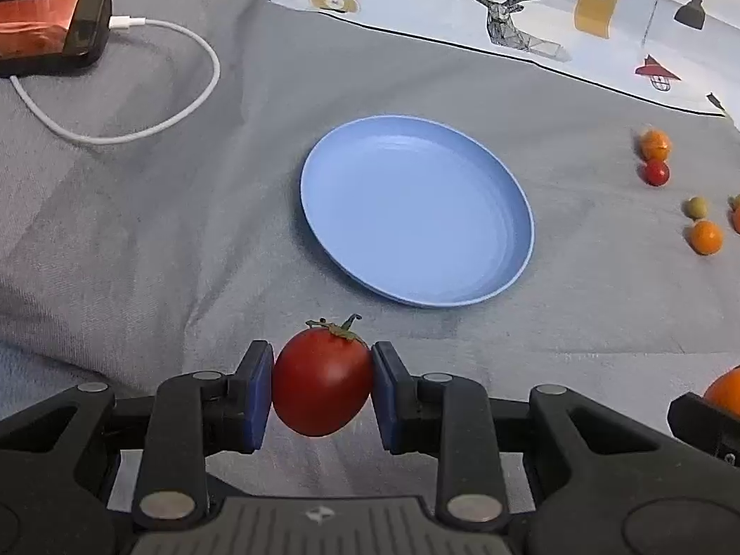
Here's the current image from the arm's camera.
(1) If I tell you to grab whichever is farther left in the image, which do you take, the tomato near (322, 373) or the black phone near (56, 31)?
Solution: The black phone
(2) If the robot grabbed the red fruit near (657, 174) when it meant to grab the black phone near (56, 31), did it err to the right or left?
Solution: Right
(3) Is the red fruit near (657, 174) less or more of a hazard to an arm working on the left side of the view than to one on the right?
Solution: Less
